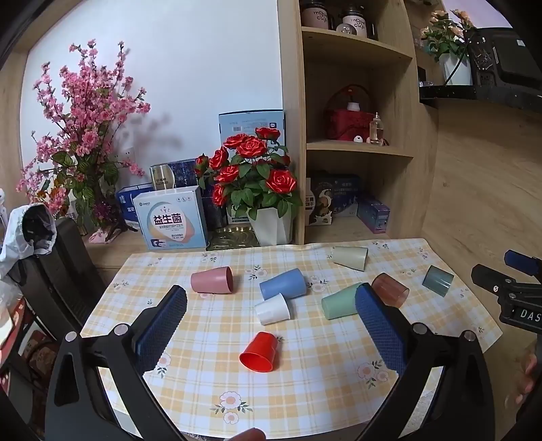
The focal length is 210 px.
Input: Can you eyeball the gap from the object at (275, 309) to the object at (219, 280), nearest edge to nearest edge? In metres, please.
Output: 0.10
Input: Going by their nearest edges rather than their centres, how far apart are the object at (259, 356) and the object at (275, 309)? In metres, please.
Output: 0.05
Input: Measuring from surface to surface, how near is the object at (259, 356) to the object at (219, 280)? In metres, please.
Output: 0.17
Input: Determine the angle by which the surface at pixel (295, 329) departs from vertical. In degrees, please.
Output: 90
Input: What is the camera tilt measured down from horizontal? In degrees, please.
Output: 26
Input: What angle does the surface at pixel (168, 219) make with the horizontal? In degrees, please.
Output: 89
